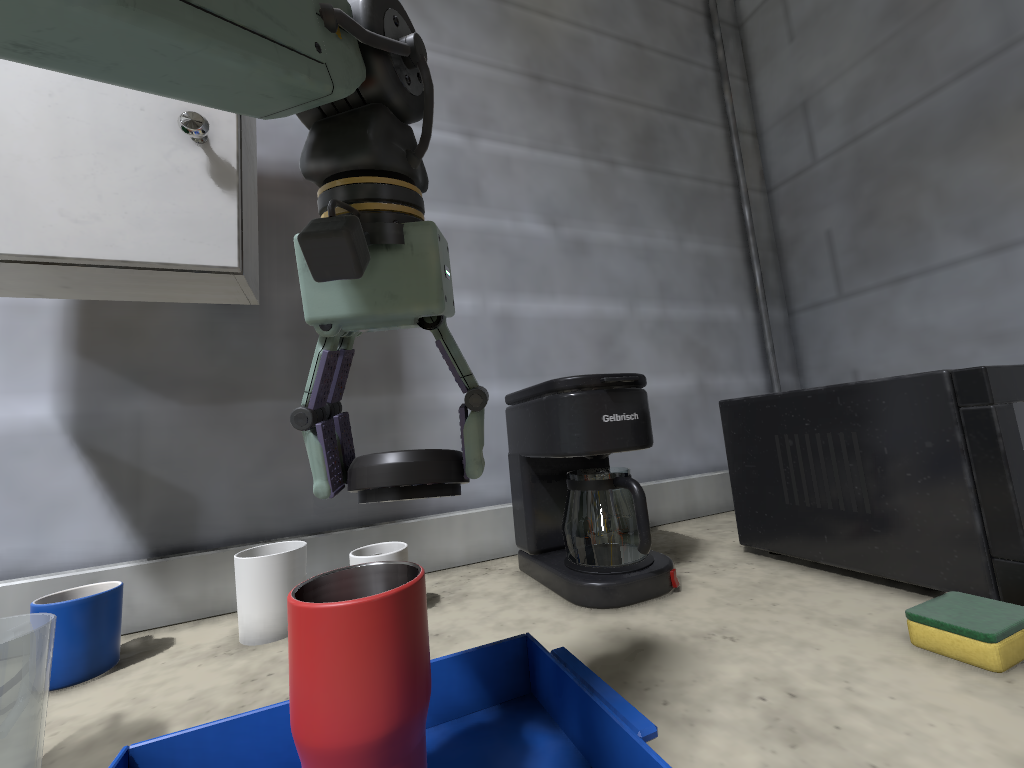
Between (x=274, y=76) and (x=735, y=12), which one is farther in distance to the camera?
(x=735, y=12)

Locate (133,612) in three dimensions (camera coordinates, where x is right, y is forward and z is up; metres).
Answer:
(-0.559, 0.632, -0.337)

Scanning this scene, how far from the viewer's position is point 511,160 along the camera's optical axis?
1.031 meters

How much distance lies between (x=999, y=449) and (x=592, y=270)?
2.559ft

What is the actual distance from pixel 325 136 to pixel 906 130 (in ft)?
4.649

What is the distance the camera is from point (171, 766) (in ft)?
0.958

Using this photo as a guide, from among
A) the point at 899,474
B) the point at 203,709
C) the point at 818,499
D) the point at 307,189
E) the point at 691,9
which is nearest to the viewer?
the point at 203,709

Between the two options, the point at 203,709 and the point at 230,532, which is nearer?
the point at 203,709

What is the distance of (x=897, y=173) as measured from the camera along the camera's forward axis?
3.488ft

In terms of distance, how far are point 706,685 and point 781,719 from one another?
0.063m

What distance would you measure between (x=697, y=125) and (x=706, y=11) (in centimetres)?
45.0

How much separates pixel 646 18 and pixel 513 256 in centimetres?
94.3

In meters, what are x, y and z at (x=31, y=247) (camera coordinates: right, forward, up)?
(-0.555, 0.494, 0.158)

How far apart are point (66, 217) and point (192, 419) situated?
0.331 metres

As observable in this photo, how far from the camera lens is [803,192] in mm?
1275

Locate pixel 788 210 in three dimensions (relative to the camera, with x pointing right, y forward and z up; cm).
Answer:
(85.2, 131.8, 53.4)

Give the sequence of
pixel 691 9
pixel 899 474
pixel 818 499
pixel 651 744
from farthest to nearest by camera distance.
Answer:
pixel 691 9, pixel 818 499, pixel 899 474, pixel 651 744

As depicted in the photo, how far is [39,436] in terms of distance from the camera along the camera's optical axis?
2.112 ft

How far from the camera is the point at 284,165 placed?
2.735ft

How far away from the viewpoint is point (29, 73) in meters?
0.518

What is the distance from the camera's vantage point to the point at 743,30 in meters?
1.437

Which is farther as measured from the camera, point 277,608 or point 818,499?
point 818,499

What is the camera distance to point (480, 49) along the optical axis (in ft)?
3.430
